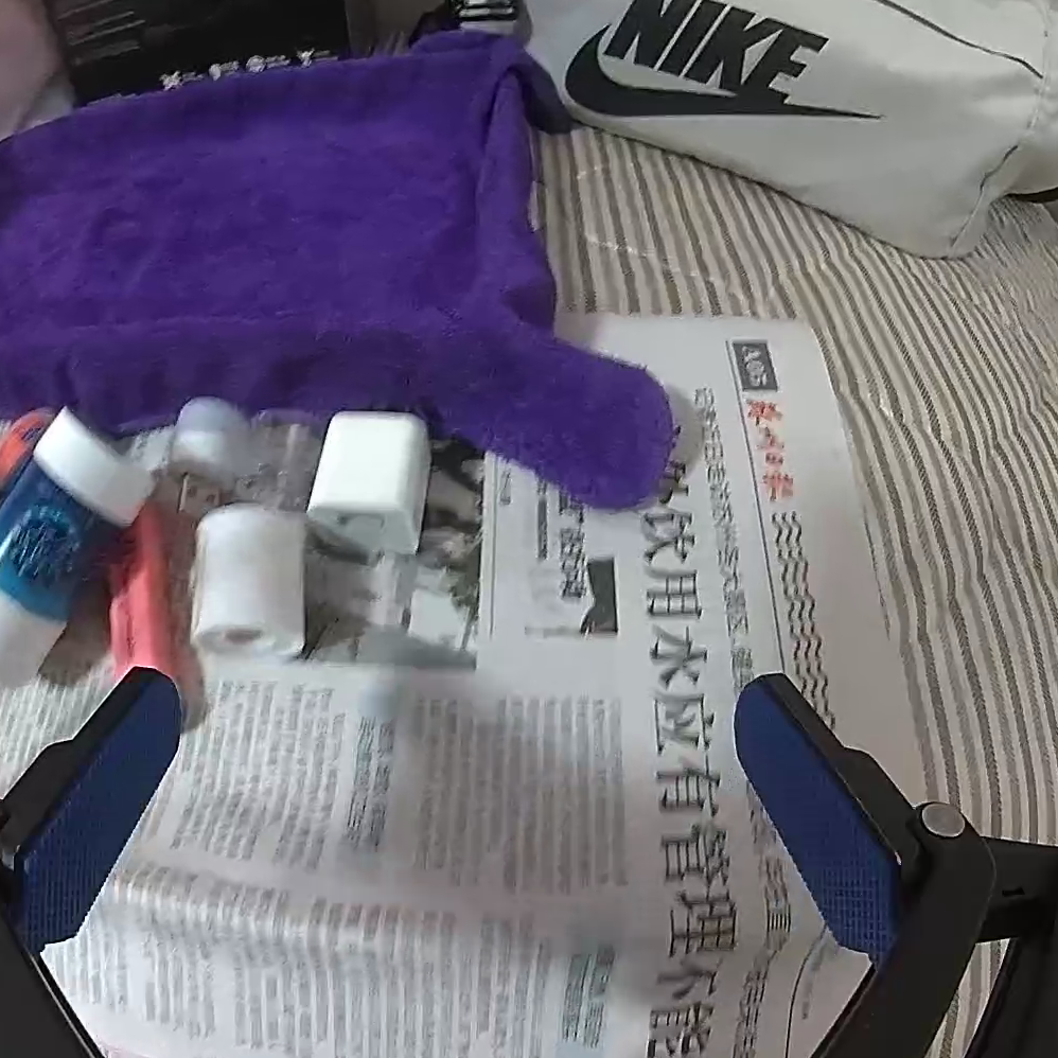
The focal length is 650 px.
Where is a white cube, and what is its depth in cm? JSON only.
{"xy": [369, 483], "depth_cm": 16.5}
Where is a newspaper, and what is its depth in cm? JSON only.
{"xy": [446, 881], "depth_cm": 12.8}
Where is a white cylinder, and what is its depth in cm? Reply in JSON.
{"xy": [250, 579], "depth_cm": 15.1}
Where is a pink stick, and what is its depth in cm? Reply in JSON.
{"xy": [144, 605], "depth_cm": 16.2}
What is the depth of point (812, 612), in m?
0.158
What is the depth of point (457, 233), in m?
0.244
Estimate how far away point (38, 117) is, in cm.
34.7
